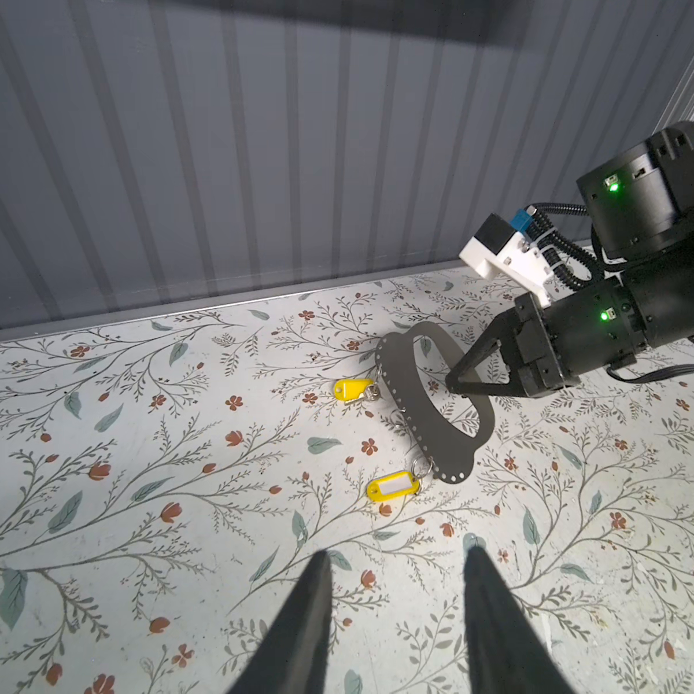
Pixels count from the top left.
1. How far off are the gripper fingertips from the small yellow plastic key tag at (398, 485)? I need it in mm.
About 274 mm
